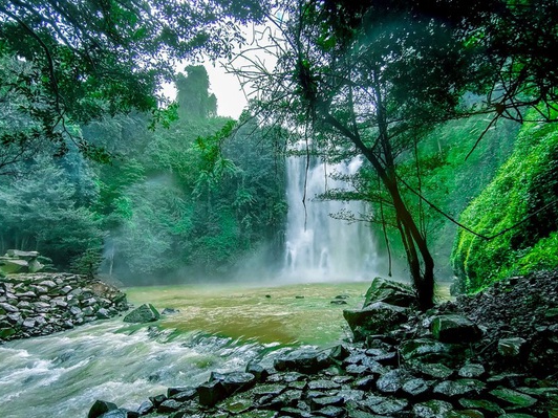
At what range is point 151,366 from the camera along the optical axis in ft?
15.6

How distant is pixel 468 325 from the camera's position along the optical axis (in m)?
3.08

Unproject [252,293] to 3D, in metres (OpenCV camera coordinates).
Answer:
(-1.20, 3.79, 13.18)

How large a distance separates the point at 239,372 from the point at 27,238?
17.7 meters

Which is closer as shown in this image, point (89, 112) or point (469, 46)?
point (469, 46)

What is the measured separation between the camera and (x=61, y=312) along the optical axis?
8050mm

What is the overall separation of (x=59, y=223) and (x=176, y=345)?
41.0 feet

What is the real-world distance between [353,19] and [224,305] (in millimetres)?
9339

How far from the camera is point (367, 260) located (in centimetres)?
2087

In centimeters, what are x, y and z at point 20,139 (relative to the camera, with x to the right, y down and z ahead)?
(-280, -75, 315)

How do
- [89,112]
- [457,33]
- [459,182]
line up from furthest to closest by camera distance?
1. [459,182]
2. [89,112]
3. [457,33]

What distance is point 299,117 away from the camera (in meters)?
3.59

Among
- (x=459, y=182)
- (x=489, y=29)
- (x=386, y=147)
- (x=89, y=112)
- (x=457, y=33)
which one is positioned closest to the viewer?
(x=489, y=29)

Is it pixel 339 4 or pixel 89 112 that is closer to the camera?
pixel 339 4

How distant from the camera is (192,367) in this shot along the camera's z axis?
4.60 metres

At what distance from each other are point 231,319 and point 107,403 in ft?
15.2

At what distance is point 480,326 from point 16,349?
27.3 ft

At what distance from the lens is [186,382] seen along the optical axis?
13.2 ft

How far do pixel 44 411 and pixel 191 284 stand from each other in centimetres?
1691

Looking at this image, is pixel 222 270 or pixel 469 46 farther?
pixel 222 270

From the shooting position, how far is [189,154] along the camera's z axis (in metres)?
23.1

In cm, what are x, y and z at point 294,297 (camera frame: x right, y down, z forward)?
(56, 332, 1119)

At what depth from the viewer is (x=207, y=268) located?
21402mm
